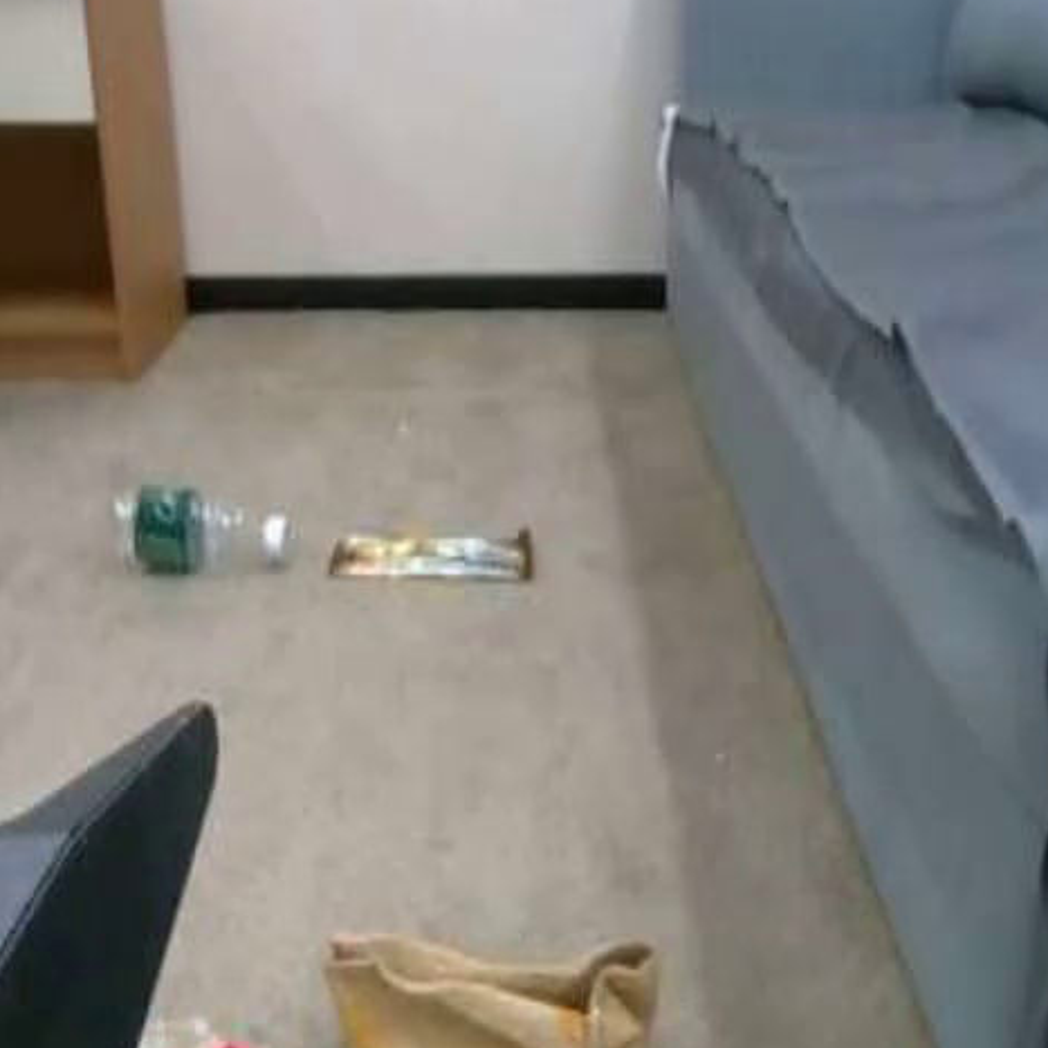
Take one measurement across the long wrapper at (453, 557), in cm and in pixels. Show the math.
Physical size ≈ 20.6 cm
Endpoints: (330, 562), (532, 554)
Apparent size = √((532 − 330)² + (562 − 554)²) = 202 px
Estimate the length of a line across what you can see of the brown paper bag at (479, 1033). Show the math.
Physical size ≈ 16.8 cm
Endpoints: (342, 1029), (647, 1038)
Apparent size = √((647 − 342)² + (1038 − 1029)²) = 305 px
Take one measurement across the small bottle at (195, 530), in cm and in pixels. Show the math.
Physical size ≈ 16.4 cm
Endpoints: (120, 530), (290, 530)
Apparent size = 290 − 120 = 170 px
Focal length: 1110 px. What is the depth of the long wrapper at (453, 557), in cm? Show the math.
Distance from the camera = focal length × physical size / apparent size = 1110 × 20.6 / 202 = 113.2 cm
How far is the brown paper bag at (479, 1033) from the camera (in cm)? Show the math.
Distance from the camera = focal length × physical size / apparent size = 1110 × 16.8 / 305 = 61.1 cm
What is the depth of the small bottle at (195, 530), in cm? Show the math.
Distance from the camera = focal length × physical size / apparent size = 1110 × 16.4 / 170 = 107.1 cm
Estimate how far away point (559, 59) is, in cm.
178.7
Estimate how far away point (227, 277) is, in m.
1.846
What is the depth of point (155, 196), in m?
1.683
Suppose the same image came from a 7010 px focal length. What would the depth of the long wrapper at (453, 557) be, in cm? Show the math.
Distance from the camera = focal length × physical size / apparent size = 7010 × 20.6 / 202 = 714.9 cm
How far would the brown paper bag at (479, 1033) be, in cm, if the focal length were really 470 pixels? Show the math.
Distance from the camera = focal length × physical size / apparent size = 470 × 16.8 / 305 = 25.9 cm
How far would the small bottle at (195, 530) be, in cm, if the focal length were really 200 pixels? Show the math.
Distance from the camera = focal length × physical size / apparent size = 200 × 16.4 / 170 = 19.3 cm
